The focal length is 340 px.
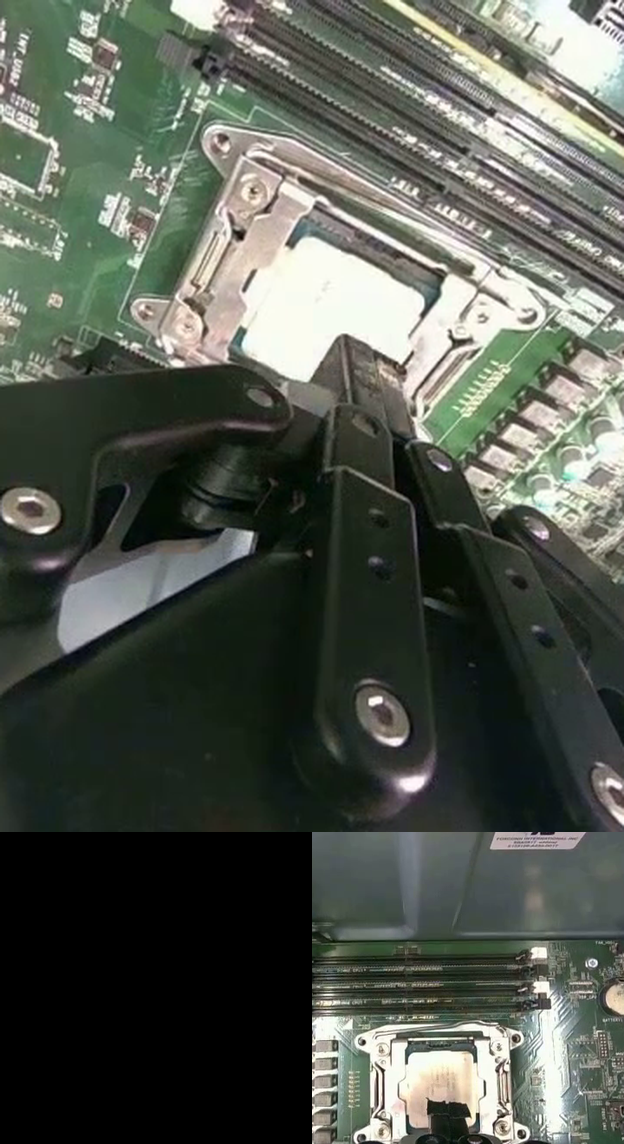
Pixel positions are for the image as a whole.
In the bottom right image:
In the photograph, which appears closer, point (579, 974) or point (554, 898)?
point (554, 898)

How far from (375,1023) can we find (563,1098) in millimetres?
124

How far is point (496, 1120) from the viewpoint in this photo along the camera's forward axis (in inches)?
8.00

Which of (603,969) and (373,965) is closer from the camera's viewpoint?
(373,965)

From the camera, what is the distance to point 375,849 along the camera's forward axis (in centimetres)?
12.1

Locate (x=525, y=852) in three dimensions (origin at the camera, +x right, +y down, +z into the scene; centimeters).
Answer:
(2.1, -5.0, 12.8)

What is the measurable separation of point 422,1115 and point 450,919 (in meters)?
0.112

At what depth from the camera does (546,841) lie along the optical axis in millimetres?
122

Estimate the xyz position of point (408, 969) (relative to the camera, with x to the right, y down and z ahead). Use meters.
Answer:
(-0.038, -0.012, 0.214)

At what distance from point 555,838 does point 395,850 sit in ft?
0.185

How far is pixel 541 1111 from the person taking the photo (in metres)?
0.214

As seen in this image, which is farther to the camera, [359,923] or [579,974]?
[579,974]

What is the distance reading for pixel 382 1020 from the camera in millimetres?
208

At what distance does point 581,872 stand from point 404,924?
9.8cm

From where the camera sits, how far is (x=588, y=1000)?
22.9 cm

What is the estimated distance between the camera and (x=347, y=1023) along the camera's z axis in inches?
8.06

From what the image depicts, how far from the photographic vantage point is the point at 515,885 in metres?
0.155
